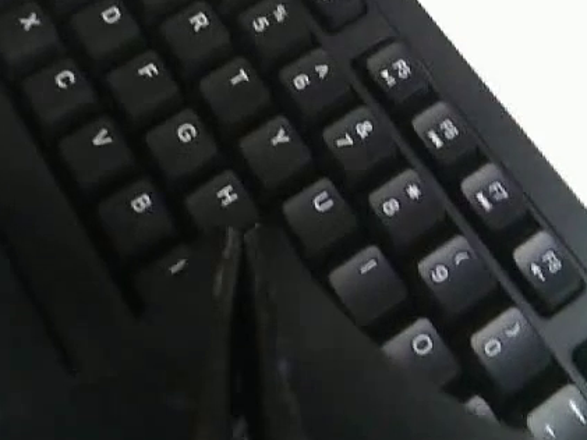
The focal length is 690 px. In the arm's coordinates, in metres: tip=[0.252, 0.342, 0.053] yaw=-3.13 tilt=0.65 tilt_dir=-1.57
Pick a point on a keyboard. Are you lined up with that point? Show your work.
Keyboard: pixel (116, 36)
Where the gripper would land, going straight down: (233, 315)
Error right in the picture ~ -0.031 m
Error up in the picture ~ 0.069 m
Picture right, in the arm's axes = (cos(yaw), sin(yaw)) = (cos(-3.13), sin(-3.13)) = (-1.000, -0.012)
Picture up, in the arm's axes = (-sin(yaw), cos(yaw)) = (0.012, -1.000)
Move = error right * picture right + error up * picture up = -0.031 * (-1.000, -0.012) + 0.069 * (0.012, -1.000) = (0.032, -0.069) m
Goal = tip + move = (0.252, 0.342) + (0.032, -0.069) = (0.284, 0.273) m
Length of the move = sqrt(0.032**2 + (-0.069)**2) = 0.076 m
Lined up (within 0.02 m)? 0.076 >= 0.02, so no
